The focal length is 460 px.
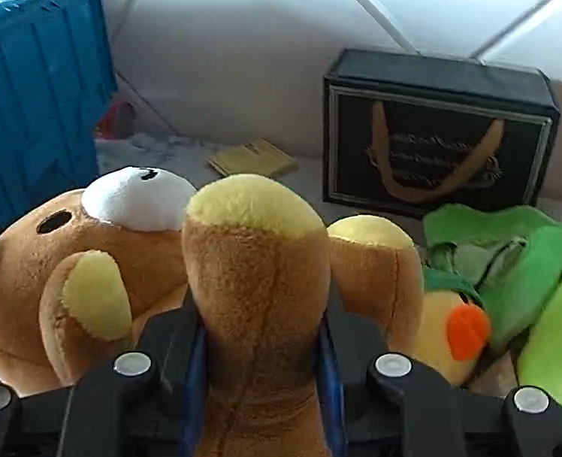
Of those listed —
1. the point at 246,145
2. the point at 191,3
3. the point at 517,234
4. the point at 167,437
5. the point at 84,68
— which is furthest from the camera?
the point at 246,145

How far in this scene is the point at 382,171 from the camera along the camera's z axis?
0.553m

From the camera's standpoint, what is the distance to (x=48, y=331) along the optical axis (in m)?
0.121

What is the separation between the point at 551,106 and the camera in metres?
0.438

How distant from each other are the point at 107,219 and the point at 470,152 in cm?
44.3

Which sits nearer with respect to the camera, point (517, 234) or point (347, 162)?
point (517, 234)

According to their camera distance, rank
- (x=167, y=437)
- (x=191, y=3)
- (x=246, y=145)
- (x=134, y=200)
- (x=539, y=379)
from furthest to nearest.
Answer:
(x=246, y=145), (x=191, y=3), (x=539, y=379), (x=134, y=200), (x=167, y=437)

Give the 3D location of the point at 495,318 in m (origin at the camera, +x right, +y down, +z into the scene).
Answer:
(0.183, 0.082, 0.362)

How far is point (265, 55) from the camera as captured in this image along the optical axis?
2.146 ft

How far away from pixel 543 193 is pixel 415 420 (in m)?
0.683

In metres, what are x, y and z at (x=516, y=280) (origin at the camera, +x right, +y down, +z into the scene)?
(0.201, 0.050, 0.359)

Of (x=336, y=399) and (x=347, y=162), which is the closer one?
(x=336, y=399)

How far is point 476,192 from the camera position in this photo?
0.523 meters

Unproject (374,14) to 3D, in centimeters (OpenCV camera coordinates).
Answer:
(12.9, -28.1, 56.1)

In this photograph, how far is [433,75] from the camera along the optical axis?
49.9cm

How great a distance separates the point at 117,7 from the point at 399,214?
1.860 ft

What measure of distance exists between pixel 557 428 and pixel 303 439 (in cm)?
6.0

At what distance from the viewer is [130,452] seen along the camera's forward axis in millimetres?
67

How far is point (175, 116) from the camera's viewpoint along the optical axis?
0.791 m

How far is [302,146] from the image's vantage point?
0.736 metres

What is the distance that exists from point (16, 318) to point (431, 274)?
323 millimetres

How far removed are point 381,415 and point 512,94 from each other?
1.596 feet

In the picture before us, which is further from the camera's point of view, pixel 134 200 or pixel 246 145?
pixel 246 145
